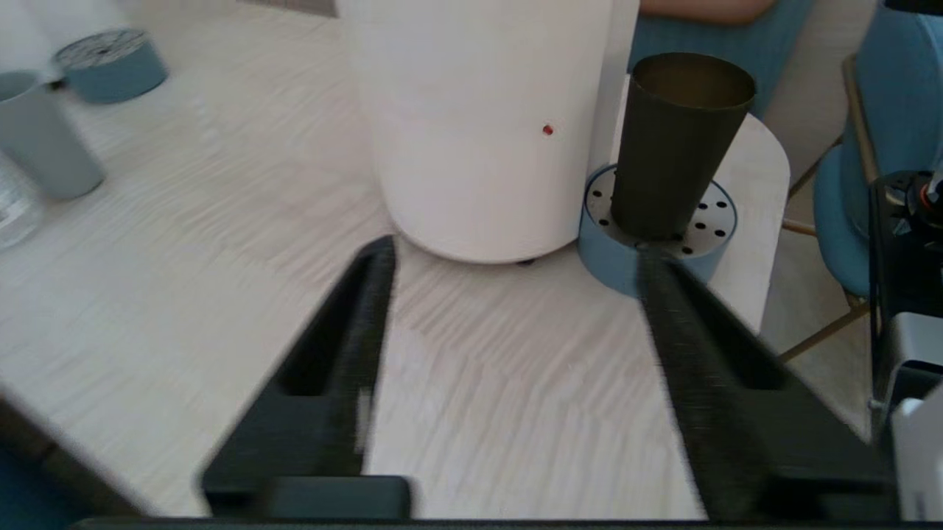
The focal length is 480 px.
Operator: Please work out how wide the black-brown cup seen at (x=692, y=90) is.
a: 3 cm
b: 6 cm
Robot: b
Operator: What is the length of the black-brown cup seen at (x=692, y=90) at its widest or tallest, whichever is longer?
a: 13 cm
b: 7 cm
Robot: a
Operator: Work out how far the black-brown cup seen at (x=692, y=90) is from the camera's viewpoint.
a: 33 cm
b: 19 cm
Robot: a
